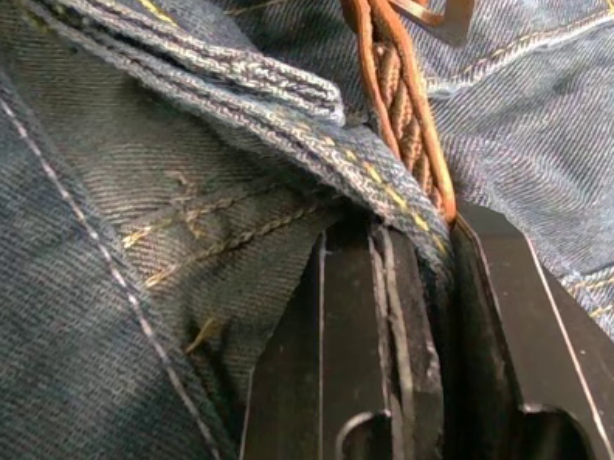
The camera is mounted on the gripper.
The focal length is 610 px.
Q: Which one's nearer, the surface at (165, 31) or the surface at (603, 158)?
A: the surface at (165, 31)
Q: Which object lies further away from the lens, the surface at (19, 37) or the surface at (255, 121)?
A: the surface at (19, 37)
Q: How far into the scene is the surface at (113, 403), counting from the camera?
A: ~8.8 centimeters
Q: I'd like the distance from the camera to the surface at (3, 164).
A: ~9.6 centimeters
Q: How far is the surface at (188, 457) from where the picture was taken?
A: ~8.8 centimeters
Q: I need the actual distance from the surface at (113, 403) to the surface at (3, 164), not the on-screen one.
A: ~4.0 centimeters
